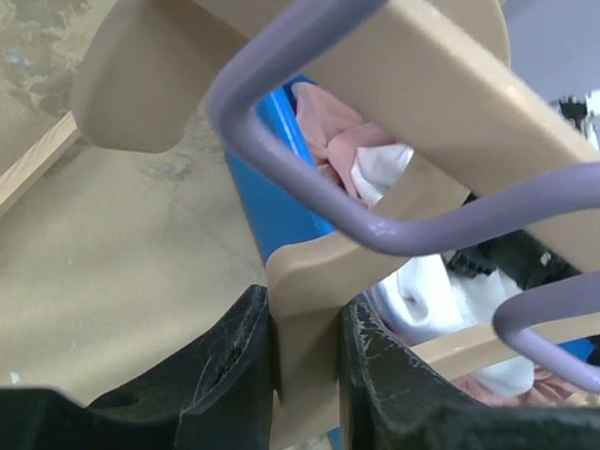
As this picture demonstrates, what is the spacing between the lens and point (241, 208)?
485mm

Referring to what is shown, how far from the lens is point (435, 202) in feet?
0.31

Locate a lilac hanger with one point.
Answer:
[574,201]

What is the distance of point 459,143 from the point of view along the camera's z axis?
3.18 inches

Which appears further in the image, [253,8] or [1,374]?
[1,374]

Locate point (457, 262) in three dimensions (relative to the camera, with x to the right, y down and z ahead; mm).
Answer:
(117, 28, 392)

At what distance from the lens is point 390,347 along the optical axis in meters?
0.09

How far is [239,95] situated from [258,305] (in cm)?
5.9

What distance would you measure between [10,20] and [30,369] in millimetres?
265

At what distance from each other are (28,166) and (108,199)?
6.8 cm

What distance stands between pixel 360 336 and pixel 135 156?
1.247 feet

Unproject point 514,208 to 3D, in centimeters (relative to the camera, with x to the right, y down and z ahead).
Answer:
(3.0, -0.2, 7.4)

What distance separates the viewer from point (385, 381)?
83mm

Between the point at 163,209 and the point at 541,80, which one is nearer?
the point at 163,209

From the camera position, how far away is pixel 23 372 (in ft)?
1.15

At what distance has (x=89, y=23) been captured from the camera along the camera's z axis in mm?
463

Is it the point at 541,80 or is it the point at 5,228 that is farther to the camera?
the point at 541,80

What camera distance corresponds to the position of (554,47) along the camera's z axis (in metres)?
0.69
